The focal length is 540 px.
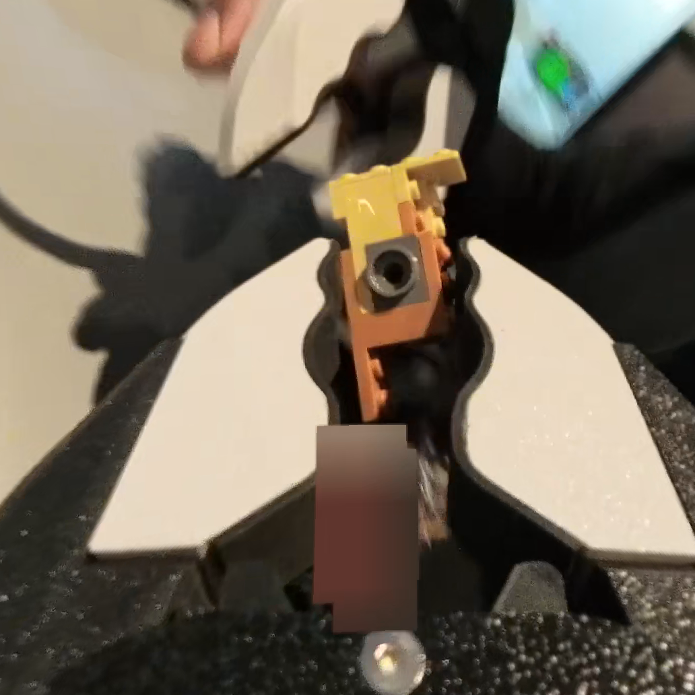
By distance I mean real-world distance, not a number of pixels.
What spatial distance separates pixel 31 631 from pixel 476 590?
221 millimetres

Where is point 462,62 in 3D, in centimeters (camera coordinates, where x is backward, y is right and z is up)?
(-19.0, 4.4, 10.7)

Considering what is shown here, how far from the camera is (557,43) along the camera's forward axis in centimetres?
366.7

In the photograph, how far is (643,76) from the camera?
2.397 ft

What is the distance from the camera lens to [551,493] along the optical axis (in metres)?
0.068

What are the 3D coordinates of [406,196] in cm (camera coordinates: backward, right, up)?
(-12.4, 1.4, 3.6)

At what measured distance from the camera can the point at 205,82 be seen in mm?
369

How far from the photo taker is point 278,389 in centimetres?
8.6

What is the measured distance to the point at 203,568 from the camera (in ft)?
0.218

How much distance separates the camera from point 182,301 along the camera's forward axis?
0.822 feet

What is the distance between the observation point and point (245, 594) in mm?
61

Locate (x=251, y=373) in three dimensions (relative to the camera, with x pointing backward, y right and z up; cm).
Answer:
(-8.9, -1.5, -0.4)

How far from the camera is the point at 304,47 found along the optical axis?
13.6cm
